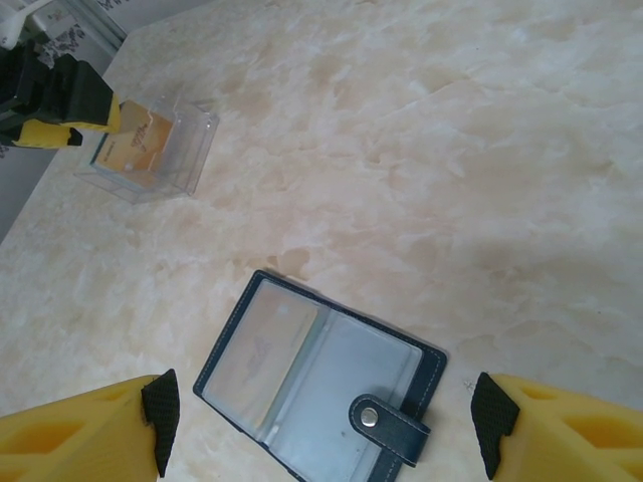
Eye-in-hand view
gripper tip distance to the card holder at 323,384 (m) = 0.162
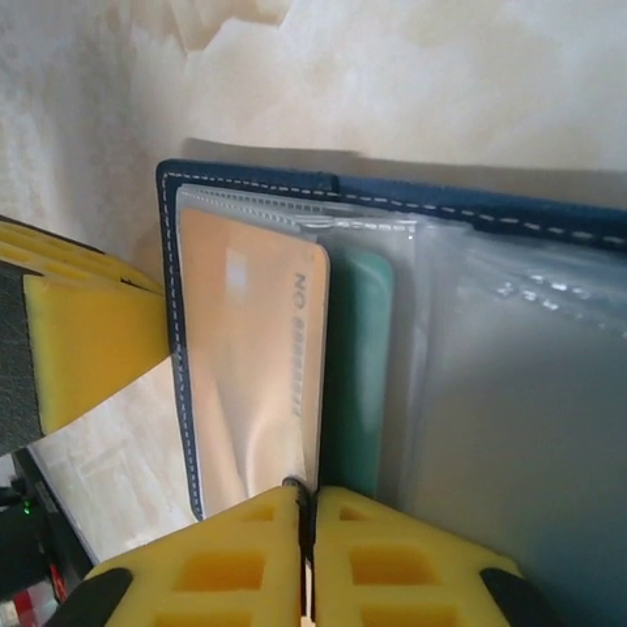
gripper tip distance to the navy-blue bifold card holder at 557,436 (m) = 0.048
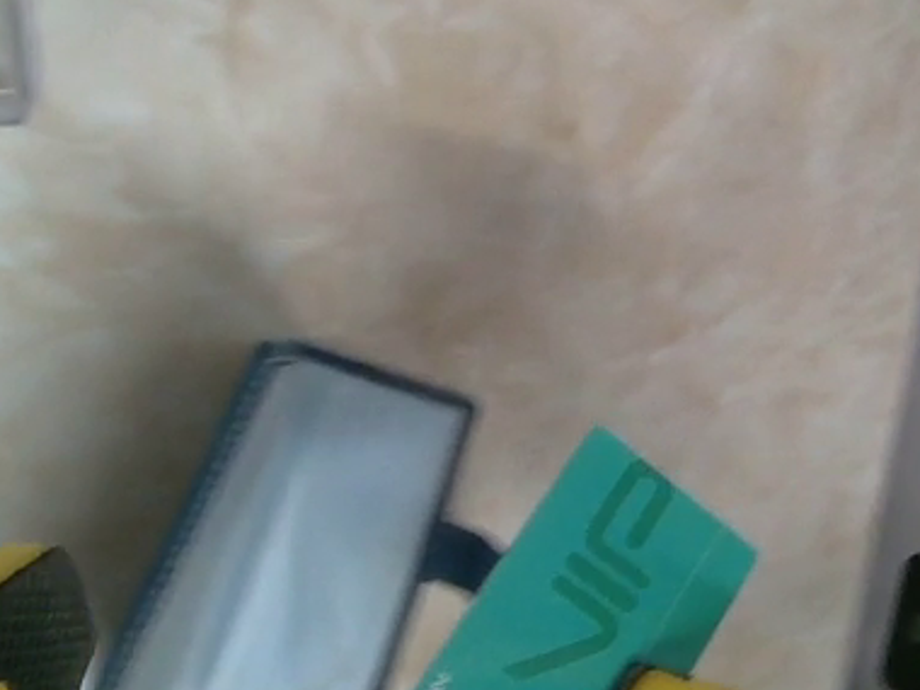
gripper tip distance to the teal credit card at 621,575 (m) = 0.131
